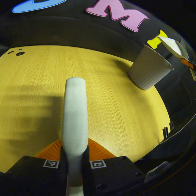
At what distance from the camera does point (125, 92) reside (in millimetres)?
395

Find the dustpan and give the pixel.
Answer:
[171, 46]

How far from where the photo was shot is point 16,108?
0.158 meters

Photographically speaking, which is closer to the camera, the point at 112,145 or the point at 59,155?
the point at 59,155

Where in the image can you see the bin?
[148,72]

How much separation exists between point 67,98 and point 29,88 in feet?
0.642

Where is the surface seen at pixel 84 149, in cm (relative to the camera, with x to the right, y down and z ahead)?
(-1.2, 7.0, 8.8)

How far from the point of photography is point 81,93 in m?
0.126

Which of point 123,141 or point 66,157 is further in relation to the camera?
point 123,141

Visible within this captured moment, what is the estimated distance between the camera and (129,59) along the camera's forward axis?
2.227ft

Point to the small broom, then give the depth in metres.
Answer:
[75,114], 0.104 metres

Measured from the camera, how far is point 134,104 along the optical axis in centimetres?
37.4

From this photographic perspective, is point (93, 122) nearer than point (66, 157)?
No

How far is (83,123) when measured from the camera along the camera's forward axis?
0.102 meters

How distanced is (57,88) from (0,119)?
214mm

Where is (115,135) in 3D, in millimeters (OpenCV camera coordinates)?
(64, 132, 249)

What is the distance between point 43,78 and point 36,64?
0.116 m

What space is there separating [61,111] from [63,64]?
0.249m

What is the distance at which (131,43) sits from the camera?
0.493 m

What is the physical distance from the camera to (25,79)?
0.218m
